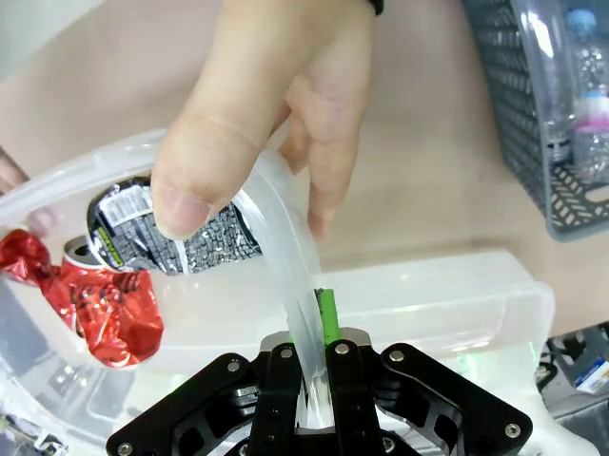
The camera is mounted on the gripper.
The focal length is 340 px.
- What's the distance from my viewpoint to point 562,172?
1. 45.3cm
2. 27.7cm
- 2
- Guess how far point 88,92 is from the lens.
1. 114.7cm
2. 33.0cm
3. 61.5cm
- 2
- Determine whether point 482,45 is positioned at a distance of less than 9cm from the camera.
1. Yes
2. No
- 2
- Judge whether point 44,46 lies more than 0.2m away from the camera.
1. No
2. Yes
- 2
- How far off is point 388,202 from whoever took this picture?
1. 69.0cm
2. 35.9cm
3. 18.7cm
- 2
